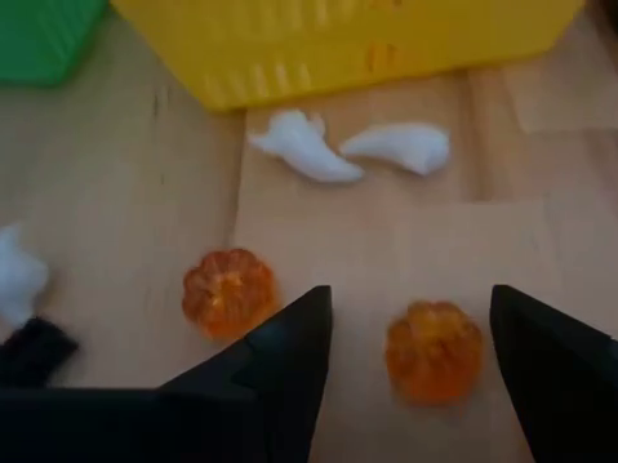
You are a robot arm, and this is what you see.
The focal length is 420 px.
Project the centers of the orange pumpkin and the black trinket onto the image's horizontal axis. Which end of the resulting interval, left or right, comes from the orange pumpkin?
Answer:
Right
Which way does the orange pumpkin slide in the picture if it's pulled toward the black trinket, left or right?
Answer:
Left
